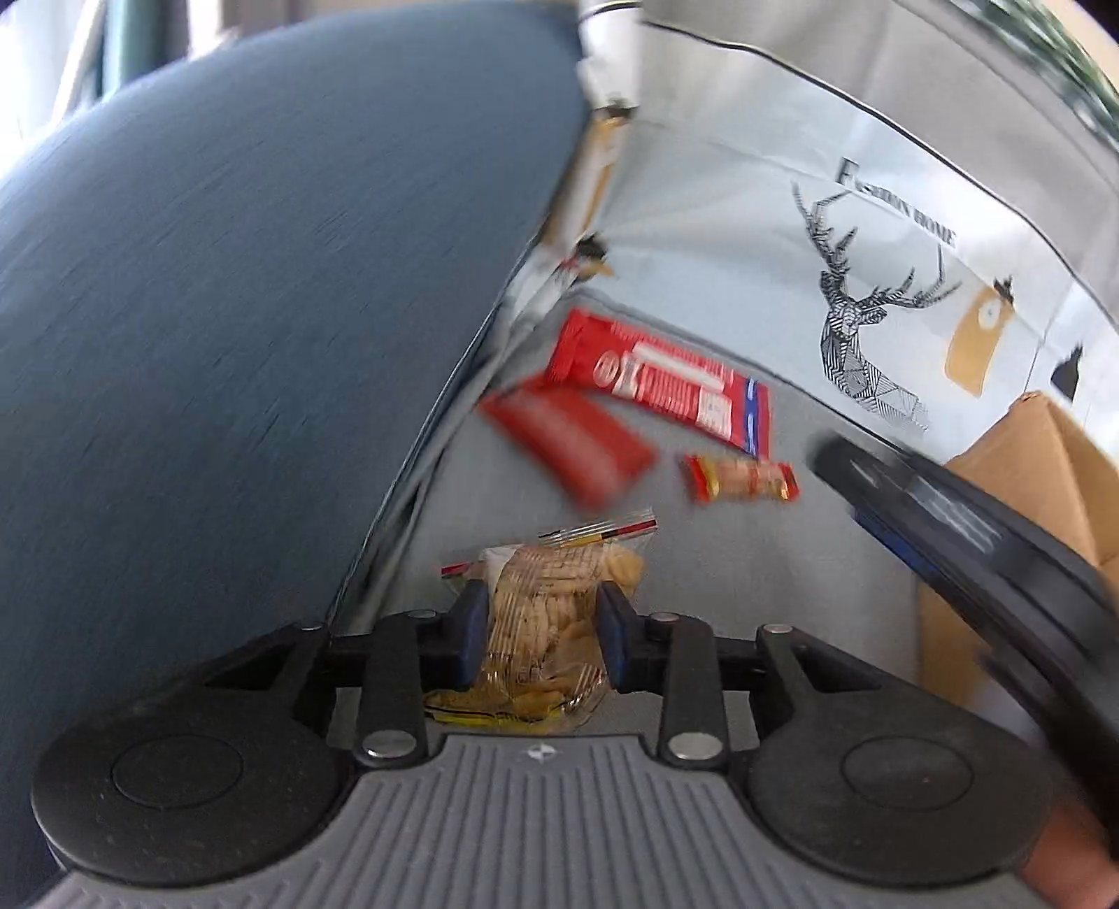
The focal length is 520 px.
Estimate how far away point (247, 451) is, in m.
0.091
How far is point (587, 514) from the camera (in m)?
0.245
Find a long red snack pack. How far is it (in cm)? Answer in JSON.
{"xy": [664, 380], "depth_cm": 29.1}
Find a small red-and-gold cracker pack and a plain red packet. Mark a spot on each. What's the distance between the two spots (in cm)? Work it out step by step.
Small red-and-gold cracker pack: pixel (742, 479), depth: about 26.9 cm
Plain red packet: pixel (569, 437), depth: about 25.7 cm
Gap in the image plane: about 9.7 cm
Depth gap = 26.9 - 25.7 = 1.2 cm
Distance = sqrt(gap in the image plane^2 + depth gap^2) = sqrt(9.7^2 + 1.2^2) = 9.8 cm
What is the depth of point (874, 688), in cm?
6.7
